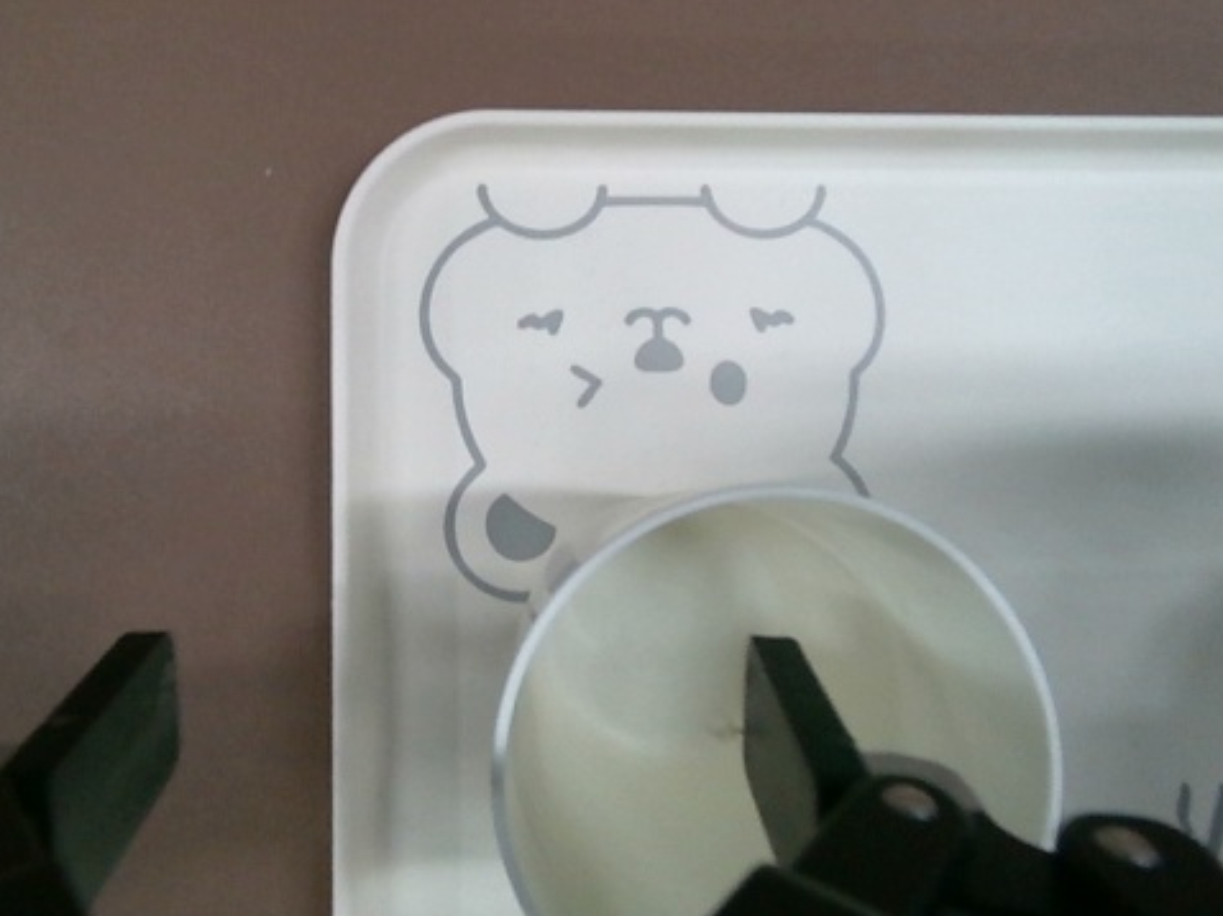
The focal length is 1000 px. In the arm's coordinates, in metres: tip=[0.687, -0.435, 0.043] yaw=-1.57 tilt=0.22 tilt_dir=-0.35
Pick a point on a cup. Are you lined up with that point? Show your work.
Cup: at (625, 817)
Where the gripper would land: (458, 638)
Offset right in the image ≈ 0.033 m
Offset up in the image ≈ -0.036 m
Image right, in the arm's axes = (cos(yaw), sin(yaw)) = (cos(-1.57), sin(-1.57)) = (0.001, -1.000)
Image up, in the arm's axes = (-sin(yaw), cos(yaw)) = (1.000, 0.001)
Move = offset right × image right + offset up × image up = 0.033 × (0.001, -1.000) + (-0.036) × (1.000, 0.001) = (-0.036, -0.033) m
Target = tip + move = (0.687, -0.435) + (-0.036, -0.033) = (0.651, -0.468) m
Distance to move = √((-0.036)² + (-0.033)²) = 0.049 m
Lined up (within 0.02 m)? 0.049 ≥ 0.02, so no
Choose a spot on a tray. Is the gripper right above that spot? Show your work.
Tray: at (1045, 333)
Where the gripper would land: (458, 638)
Offset right in the image ≈ 0.133 m
Offset up in the image ≈ 0.062 m
Image right, in the arm's axes = (cos(yaw), sin(yaw)) = (cos(-1.57), sin(-1.57)) = (0.001, -1.000)
Image up, in the arm's axes = (-sin(yaw), cos(yaw)) = (1.000, 0.001)
Move = offset right × image right + offset up × image up = 0.133 × (0.001, -1.000) + 0.062 × (1.000, 0.001) = (0.062, -0.133) m
Target = tip + move = (0.687, -0.435) + (0.062, -0.133) = (0.749, -0.568) m
Distance to move = √(0.062² + (-0.133)²) = 0.147 m
Lined up (within 0.02 m)? 0.147 ≥ 0.02, so no
